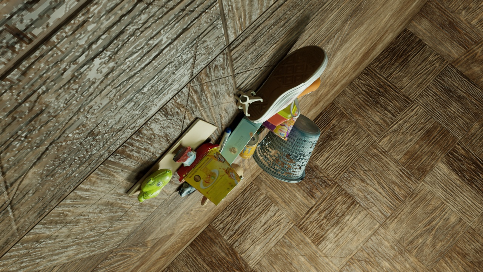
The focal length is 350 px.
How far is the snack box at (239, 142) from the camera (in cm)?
95.0
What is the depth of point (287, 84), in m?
0.795
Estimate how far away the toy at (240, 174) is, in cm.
128.2
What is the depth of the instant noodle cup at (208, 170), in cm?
84.2
